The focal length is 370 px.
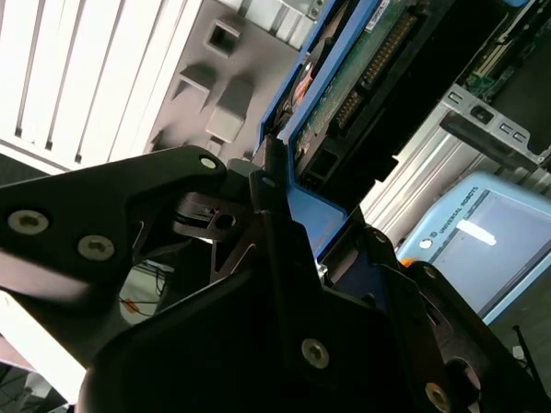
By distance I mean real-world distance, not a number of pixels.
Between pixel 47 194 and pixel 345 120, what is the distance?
9.3 centimetres

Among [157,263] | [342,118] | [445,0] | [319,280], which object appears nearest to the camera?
[319,280]

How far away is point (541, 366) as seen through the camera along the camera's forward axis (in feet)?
6.457

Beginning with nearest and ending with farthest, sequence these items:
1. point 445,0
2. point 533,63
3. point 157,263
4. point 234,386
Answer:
1. point 234,386
2. point 445,0
3. point 533,63
4. point 157,263

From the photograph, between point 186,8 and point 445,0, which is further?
point 186,8

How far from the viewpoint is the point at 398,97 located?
12.0 cm

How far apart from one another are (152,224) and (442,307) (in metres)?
0.088

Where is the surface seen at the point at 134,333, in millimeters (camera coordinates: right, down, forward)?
(-24, 21, 61)

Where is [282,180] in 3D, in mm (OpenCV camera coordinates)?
(2, -9, 124)

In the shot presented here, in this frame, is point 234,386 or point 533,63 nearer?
point 234,386

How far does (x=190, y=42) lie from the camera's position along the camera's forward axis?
416mm

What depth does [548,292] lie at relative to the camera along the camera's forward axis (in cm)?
171.3

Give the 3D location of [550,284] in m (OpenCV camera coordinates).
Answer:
(1.294, 0.369, 1.687)

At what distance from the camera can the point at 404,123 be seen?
123 mm

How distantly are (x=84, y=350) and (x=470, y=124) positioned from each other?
13.04 inches

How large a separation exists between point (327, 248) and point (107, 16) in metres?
0.409

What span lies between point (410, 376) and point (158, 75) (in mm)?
448

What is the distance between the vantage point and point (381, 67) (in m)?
0.117

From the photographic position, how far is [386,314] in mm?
90

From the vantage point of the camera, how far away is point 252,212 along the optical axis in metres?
0.106

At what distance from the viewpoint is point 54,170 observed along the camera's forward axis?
1.676ft

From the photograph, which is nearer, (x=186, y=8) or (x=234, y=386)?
(x=234, y=386)
